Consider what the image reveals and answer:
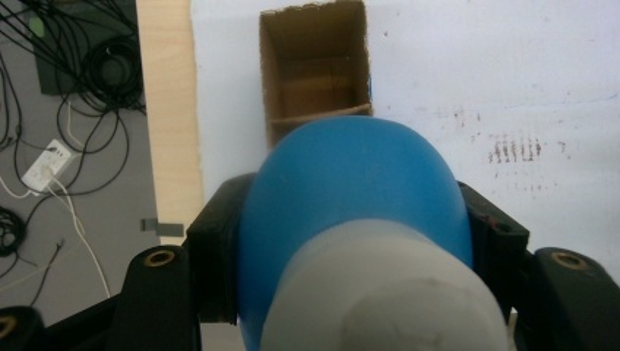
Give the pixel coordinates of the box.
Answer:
(272, 88)

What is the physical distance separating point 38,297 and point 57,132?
0.646 m

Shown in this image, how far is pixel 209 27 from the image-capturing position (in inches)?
17.93

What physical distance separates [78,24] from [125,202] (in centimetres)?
62.9

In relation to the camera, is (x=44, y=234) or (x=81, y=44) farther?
(x=44, y=234)

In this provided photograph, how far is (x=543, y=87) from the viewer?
1.426ft

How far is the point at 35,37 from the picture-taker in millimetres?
1077

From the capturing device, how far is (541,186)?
1.465 feet

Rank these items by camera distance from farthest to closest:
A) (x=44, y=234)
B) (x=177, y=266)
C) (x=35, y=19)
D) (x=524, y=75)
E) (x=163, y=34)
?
(x=44, y=234) > (x=35, y=19) > (x=163, y=34) > (x=524, y=75) > (x=177, y=266)

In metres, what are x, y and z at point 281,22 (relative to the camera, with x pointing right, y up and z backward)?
(-0.028, 0.150, -0.309)

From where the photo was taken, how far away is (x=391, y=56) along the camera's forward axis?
1.450 ft

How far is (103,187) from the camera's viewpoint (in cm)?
116.7

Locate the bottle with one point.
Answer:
(350,182)

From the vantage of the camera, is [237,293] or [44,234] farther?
[44,234]

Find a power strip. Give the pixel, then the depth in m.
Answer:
(48, 165), 1.170 m

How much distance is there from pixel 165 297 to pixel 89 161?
135.6 cm

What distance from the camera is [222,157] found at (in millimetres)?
470

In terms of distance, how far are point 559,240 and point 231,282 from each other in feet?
1.767

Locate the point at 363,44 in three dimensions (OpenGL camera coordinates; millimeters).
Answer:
(49, 123, -296)

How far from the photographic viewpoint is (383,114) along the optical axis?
44.9 cm
